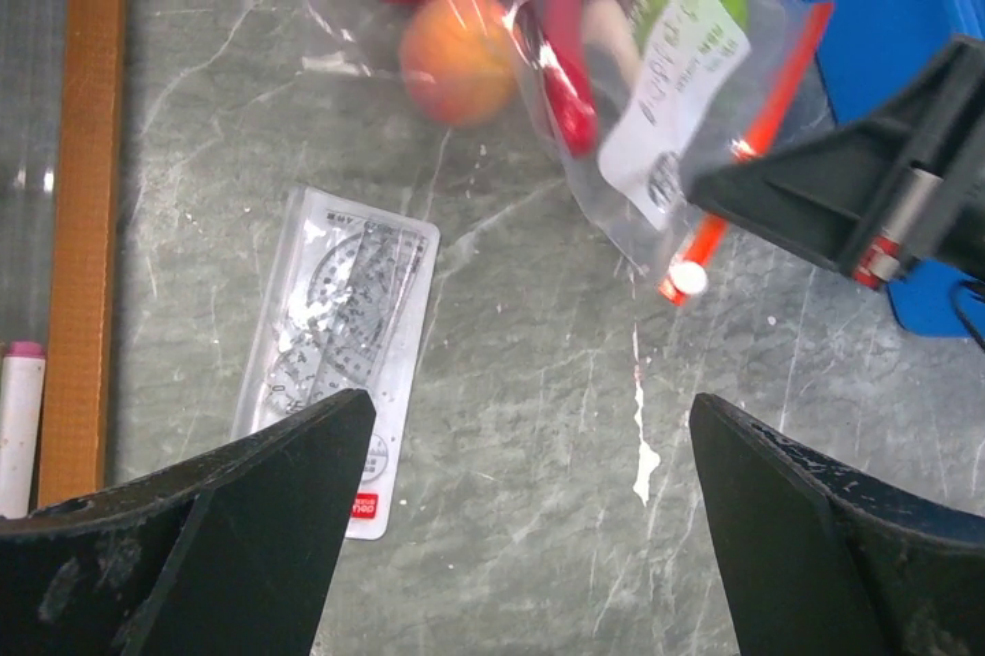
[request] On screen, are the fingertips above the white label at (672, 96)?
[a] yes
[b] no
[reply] b
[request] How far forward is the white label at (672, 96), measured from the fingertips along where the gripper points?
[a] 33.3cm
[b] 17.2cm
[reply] b
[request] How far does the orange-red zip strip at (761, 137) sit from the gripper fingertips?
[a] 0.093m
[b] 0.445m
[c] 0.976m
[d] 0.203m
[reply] d
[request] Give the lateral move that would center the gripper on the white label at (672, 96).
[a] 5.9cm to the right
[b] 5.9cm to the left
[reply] a
